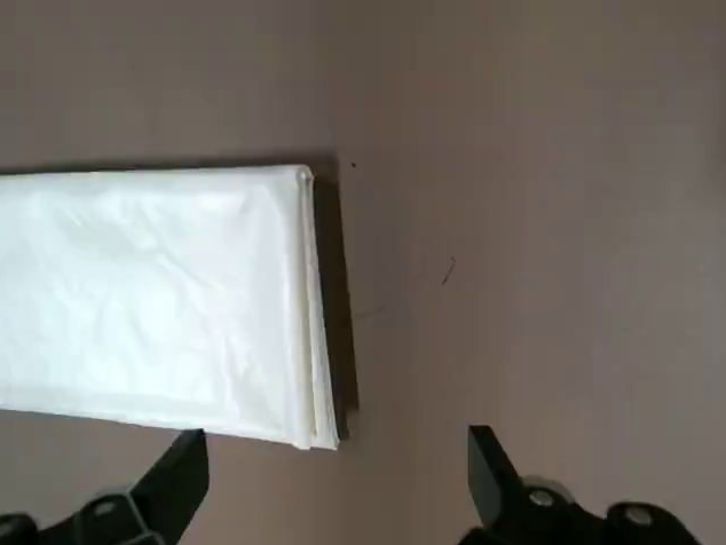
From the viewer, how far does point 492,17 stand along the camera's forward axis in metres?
0.252

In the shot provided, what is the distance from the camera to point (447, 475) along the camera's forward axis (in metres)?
0.364

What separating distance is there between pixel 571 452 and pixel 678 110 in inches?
9.55

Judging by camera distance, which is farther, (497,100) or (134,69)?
(134,69)

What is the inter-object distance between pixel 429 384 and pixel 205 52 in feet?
0.938

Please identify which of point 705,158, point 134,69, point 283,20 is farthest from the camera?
point 134,69

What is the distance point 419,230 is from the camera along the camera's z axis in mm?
303

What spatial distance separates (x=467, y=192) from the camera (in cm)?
28.7

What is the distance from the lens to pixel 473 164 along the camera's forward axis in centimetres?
28.1

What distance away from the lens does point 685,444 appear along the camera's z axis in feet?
1.007

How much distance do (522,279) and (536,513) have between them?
0.224m

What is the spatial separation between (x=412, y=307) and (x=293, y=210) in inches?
4.31

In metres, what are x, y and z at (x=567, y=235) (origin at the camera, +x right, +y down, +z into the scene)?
(0.130, -0.024, 0.281)

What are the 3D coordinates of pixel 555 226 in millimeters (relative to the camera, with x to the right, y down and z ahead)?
(123, -29, 281)

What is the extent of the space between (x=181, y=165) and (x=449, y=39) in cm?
20.8

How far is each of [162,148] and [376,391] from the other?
0.248 metres

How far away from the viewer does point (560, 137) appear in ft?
0.866

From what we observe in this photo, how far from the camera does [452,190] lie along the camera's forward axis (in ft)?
0.949

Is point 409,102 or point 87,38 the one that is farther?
point 87,38

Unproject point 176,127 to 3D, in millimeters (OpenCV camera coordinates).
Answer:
(-135, -105, 322)

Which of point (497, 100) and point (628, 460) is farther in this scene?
point (628, 460)

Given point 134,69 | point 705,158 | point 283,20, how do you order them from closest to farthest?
point 705,158, point 283,20, point 134,69

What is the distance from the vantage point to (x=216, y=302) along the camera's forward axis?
1.175 ft
